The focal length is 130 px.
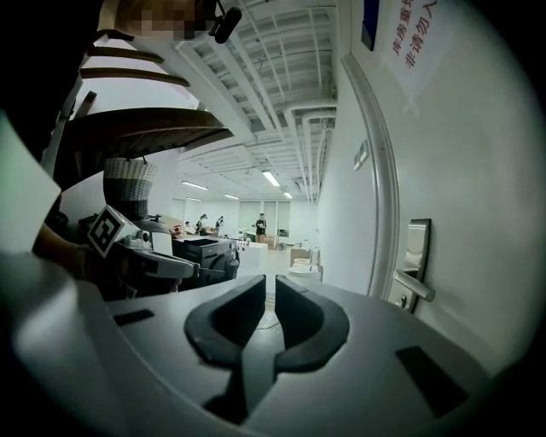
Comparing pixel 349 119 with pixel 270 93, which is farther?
pixel 270 93

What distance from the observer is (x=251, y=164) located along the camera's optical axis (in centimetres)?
283.8

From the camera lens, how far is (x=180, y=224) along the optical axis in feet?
5.920

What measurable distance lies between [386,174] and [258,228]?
419.4cm

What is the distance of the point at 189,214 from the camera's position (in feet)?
13.907

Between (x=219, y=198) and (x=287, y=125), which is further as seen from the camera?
(x=219, y=198)

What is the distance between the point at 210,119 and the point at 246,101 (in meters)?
0.533

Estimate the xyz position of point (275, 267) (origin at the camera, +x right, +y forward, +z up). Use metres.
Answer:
(0.088, 3.768, -1.734)

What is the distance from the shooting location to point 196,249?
3.712ft

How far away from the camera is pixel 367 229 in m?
0.514

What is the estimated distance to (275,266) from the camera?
12.544ft

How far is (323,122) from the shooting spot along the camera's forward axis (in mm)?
1254

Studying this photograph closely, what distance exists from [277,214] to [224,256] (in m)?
3.424

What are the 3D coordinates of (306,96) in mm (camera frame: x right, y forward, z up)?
(405, 1189, 1357)

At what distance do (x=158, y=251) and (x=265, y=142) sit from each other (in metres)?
1.918

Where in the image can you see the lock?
[417,253]

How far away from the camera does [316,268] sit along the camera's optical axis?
2.370 metres
